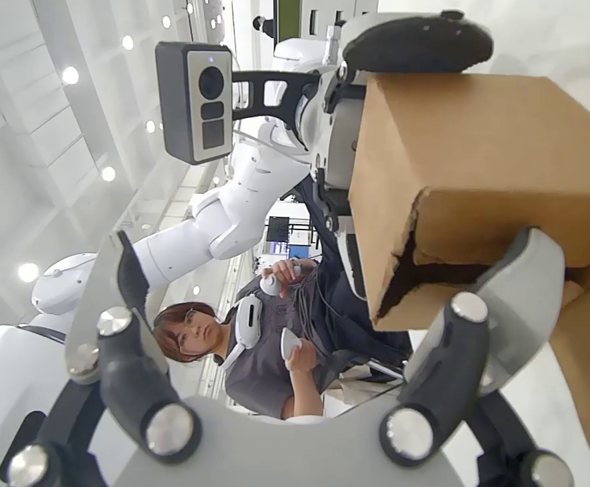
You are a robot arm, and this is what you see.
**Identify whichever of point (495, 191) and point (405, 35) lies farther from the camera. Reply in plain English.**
Seen from the camera, of point (495, 191) and point (405, 35) the further one is point (405, 35).

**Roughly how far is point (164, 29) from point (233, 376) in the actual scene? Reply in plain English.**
The segment joining point (164, 29) and point (233, 376) has a length of 7.687 m.

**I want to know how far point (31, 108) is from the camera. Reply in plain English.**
Point (31, 108) sits 4.232 m from the camera.

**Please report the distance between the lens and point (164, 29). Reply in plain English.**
The depth at point (164, 29) is 6.219 m.

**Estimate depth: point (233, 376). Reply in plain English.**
Along the camera's viewing axis, point (233, 376) is 0.970 m out.

